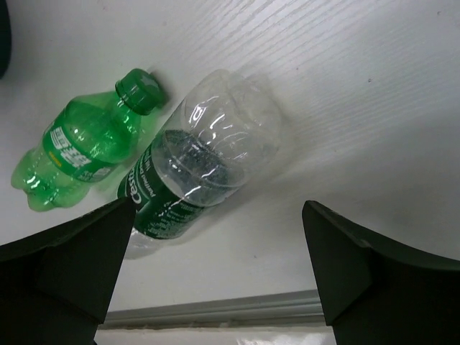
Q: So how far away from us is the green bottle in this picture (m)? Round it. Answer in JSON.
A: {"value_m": 0.21}
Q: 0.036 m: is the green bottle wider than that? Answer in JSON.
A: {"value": true}
